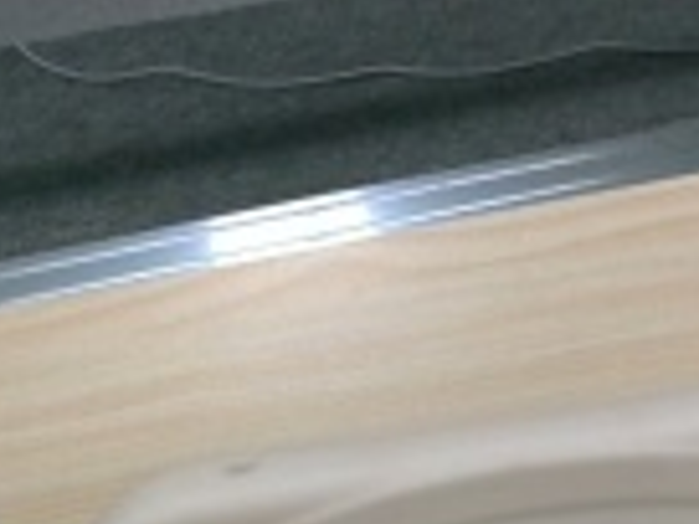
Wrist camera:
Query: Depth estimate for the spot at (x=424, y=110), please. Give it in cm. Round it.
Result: 134 centimetres.
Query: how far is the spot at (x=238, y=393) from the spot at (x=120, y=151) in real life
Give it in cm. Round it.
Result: 107 centimetres.
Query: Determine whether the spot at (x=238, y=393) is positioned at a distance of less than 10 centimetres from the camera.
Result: Nope.
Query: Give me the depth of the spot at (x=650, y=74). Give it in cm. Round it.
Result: 134 centimetres.
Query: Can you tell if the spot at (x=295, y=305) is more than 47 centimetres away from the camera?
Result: Nope.
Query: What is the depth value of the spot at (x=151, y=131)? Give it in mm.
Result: 1356 millimetres.
